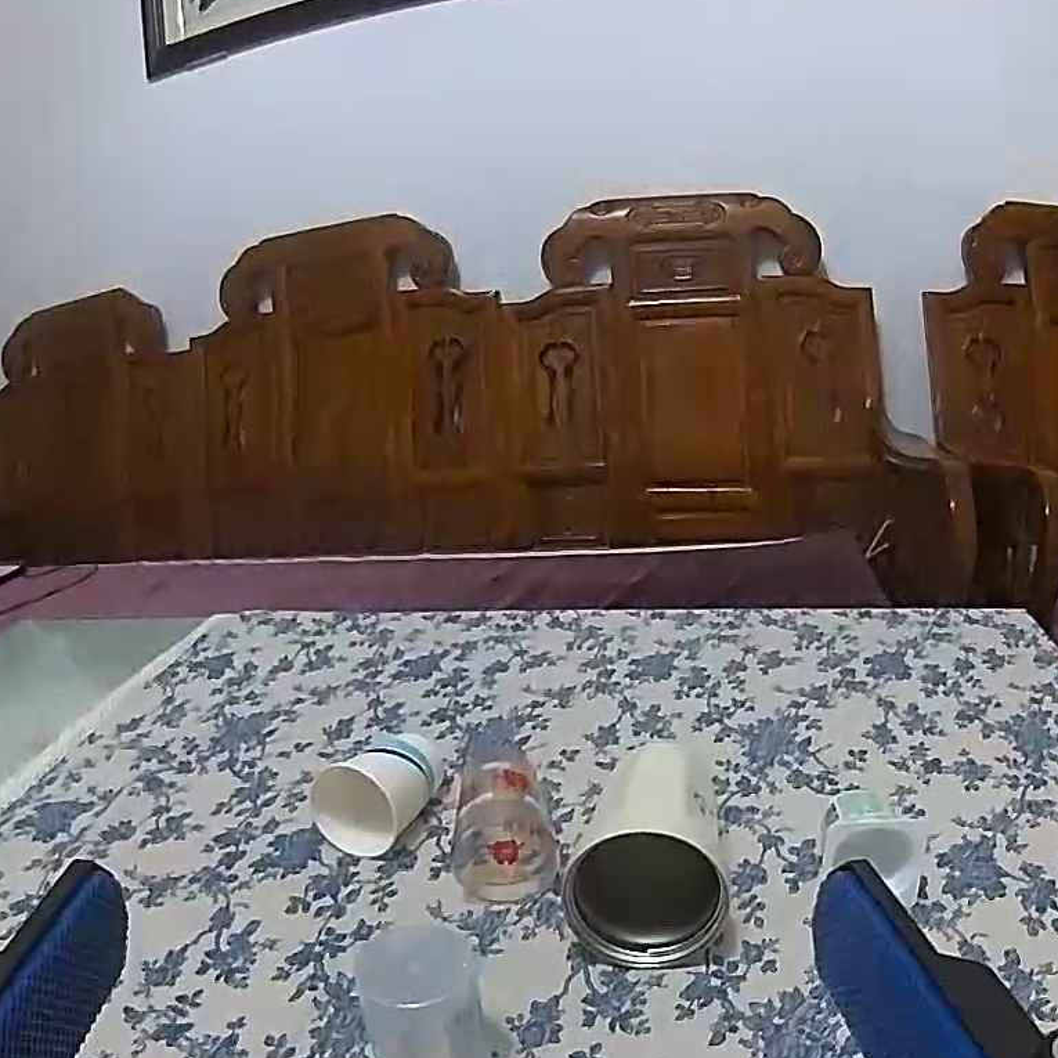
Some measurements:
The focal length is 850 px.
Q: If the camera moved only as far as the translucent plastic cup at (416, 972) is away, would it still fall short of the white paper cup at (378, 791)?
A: yes
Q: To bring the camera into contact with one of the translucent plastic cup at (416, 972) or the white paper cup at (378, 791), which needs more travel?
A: the white paper cup
